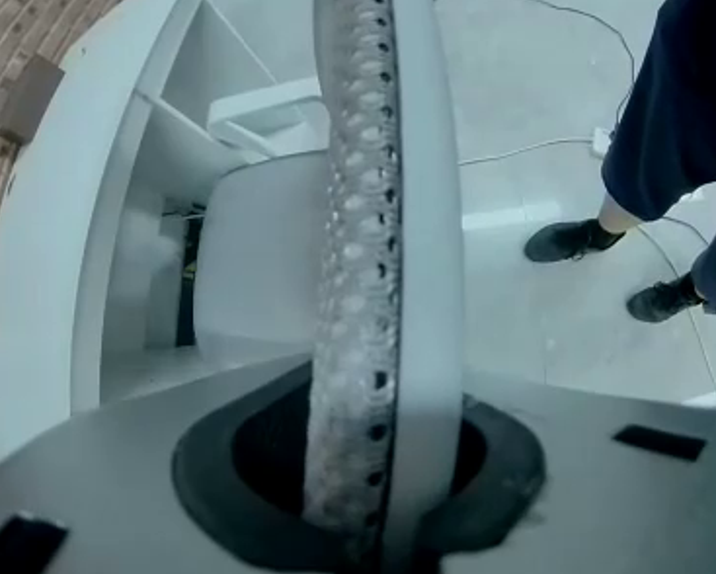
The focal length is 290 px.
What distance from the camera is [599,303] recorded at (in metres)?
0.70

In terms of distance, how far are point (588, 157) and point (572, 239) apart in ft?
0.98

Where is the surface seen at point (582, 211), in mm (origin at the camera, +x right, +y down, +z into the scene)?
(644, -179, 714)

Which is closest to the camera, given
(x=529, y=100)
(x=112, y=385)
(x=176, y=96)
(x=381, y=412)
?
(x=381, y=412)

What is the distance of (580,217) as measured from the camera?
716mm

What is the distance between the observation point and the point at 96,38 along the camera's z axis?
366 mm

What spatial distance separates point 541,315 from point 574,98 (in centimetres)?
70.3

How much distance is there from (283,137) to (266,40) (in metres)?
0.67

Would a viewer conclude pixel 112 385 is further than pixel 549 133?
No

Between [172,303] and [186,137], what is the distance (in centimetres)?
68.0

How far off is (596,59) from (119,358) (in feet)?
5.84

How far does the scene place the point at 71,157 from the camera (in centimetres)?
30.4

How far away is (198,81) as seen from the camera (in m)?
0.63

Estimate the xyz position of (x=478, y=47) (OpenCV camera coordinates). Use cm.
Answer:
(46.2, -83.2, 79.4)

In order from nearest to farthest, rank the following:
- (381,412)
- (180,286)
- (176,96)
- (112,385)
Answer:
(381,412) → (112,385) → (176,96) → (180,286)

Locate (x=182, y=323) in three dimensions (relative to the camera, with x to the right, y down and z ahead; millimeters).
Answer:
(-641, 159, 1010)

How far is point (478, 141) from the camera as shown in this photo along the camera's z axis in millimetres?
799

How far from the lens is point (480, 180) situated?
2.614ft

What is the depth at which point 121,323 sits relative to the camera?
0.71 m

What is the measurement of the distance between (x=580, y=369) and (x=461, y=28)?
3.999 feet

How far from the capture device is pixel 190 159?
562 millimetres

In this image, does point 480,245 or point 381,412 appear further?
point 480,245

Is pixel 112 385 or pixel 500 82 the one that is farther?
pixel 500 82
